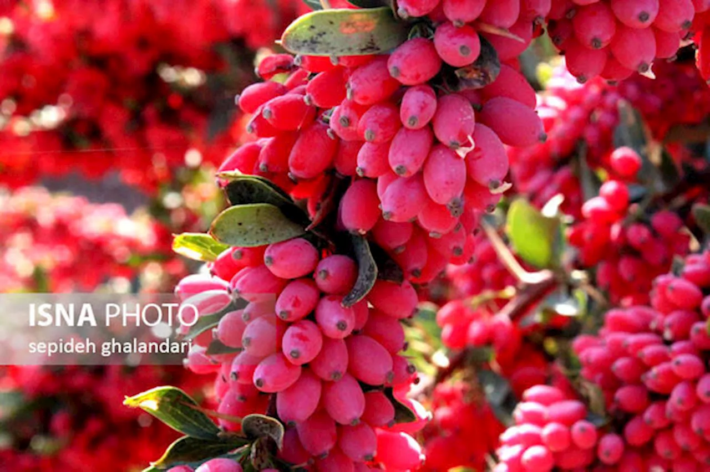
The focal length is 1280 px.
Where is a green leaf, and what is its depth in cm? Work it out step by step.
Position in the image: (345, 32)
Edges: (281, 36), (406, 29)
Size in pixels = √((406 - 281)² + (36 - 29)²) = 125 px
True size ≈ 2.0 cm
Distance = focal length × true size / size in pixels = 1280 × 2.0 / 125 = 20.5 cm
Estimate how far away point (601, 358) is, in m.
0.288
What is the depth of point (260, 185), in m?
0.224
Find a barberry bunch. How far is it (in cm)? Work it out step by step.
Position in the image: (310, 355)
Edges: (218, 257), (417, 467)
Size in pixels = √((417 - 218)² + (467 - 257)²) = 289 px
True size ≈ 5.1 cm
Distance = focal length × true size / size in pixels = 1280 × 5.1 / 289 = 22.6 cm
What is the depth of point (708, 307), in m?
0.268
